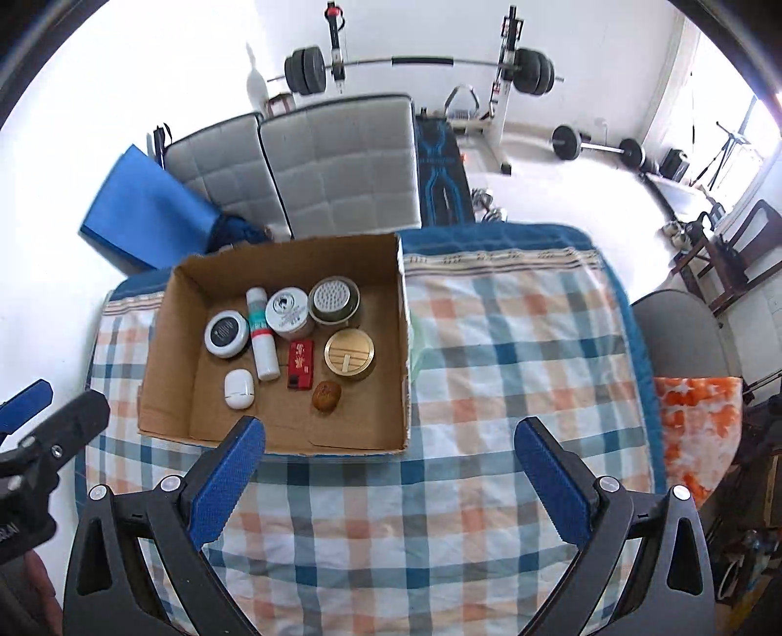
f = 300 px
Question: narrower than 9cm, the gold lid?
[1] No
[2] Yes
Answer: 2

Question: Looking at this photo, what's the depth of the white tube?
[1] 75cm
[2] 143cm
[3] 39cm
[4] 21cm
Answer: 3

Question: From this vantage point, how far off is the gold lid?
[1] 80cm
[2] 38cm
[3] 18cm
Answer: 2

